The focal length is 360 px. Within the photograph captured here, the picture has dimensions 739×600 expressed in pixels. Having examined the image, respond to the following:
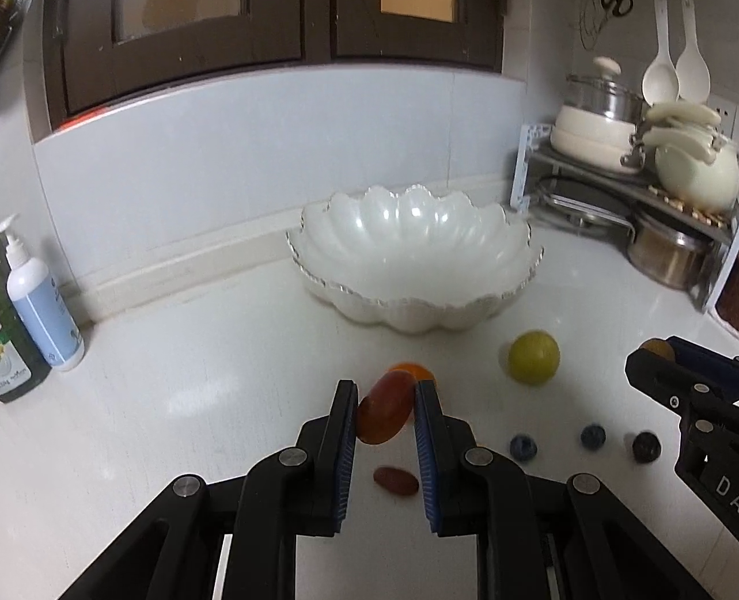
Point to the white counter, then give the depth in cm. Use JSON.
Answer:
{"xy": [188, 428], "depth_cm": 26.2}

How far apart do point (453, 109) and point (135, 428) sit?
1.952 ft

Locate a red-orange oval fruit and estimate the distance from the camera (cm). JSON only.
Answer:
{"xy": [383, 419], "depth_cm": 10.7}

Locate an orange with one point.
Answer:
(416, 371)

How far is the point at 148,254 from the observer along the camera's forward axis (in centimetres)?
39.2

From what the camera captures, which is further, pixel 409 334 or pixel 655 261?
pixel 655 261

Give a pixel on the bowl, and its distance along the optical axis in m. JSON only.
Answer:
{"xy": [332, 261], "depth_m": 0.436}

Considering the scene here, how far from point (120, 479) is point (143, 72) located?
1.501 feet

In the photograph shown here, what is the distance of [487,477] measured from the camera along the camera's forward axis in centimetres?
6.6

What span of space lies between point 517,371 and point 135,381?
0.371 metres

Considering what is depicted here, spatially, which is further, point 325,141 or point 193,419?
point 325,141

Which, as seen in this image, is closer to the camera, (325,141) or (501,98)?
(325,141)

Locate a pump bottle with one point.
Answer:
(41,307)

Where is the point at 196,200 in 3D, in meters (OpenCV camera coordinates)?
(-0.217, -0.124, 0.392)

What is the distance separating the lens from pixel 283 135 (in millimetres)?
404

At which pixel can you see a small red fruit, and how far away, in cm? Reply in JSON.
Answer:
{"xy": [396, 481], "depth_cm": 21.7}

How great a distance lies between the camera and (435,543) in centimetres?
18.9

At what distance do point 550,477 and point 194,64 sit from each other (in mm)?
586

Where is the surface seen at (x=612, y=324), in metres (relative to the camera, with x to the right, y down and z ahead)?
(0.292, 0.030, 0.354)

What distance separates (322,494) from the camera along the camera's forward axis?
6.7 centimetres

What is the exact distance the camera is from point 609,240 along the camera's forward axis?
535 mm

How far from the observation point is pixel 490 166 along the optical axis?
1.977ft

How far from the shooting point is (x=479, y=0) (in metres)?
0.456
